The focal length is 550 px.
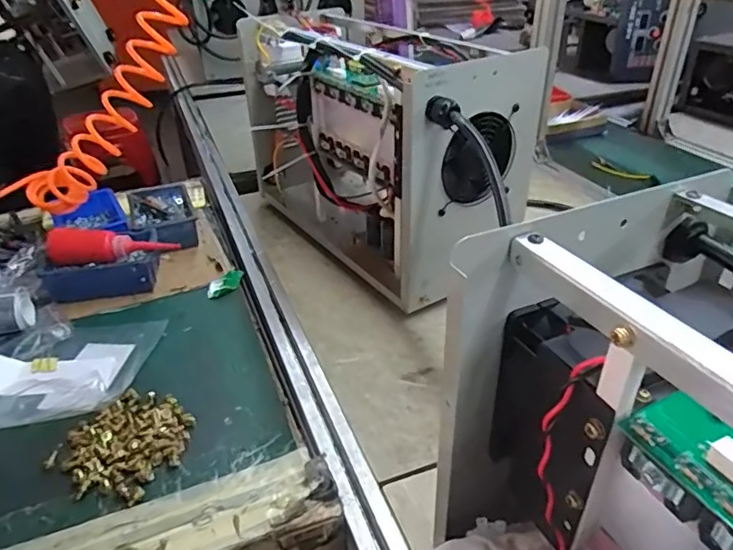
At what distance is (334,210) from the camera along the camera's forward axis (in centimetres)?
109.5

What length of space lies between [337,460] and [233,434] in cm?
10.6

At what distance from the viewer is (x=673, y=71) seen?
49.63 inches

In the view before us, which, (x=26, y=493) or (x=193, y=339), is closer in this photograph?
(x=26, y=493)

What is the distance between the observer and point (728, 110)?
1425mm

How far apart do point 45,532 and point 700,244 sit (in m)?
0.55

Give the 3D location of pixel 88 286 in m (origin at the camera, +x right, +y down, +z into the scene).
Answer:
(-0.371, 0.016, 0.741)

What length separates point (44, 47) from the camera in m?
1.77

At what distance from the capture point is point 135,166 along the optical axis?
7.833 ft

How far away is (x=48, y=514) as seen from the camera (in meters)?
0.48

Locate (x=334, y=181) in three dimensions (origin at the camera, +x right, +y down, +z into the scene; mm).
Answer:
(-65, -190, 1121)

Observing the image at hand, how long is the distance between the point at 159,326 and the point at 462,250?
536 mm

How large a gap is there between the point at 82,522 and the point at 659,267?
49.4cm

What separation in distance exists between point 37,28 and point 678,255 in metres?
1.94

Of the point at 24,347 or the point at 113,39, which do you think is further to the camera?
the point at 113,39

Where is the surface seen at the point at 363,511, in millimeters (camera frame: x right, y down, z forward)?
(-2, 217, 507)

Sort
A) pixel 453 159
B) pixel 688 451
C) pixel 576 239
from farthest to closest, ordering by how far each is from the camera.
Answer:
pixel 453 159, pixel 576 239, pixel 688 451

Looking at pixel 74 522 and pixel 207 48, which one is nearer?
pixel 74 522

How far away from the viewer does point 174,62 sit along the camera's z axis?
2.12m

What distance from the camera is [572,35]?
2009 mm

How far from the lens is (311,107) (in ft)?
2.73

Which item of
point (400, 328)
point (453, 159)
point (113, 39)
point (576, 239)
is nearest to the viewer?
point (576, 239)

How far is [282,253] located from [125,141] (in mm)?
1786
